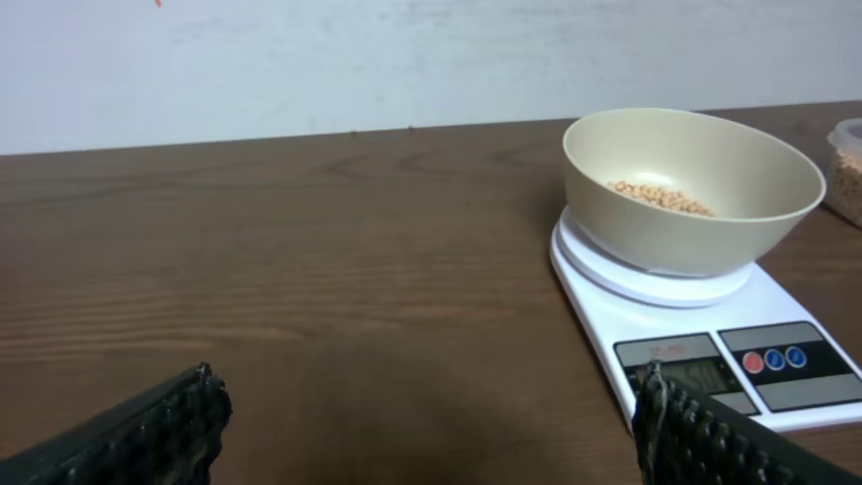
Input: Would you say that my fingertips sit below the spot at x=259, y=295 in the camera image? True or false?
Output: True.
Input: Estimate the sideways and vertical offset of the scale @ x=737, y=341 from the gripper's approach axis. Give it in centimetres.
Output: Right by 19.5 cm / down by 10.6 cm.
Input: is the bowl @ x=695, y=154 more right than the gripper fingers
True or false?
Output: True.
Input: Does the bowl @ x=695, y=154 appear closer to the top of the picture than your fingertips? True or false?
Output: True.
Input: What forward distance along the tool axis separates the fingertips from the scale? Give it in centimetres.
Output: 15.1 cm.
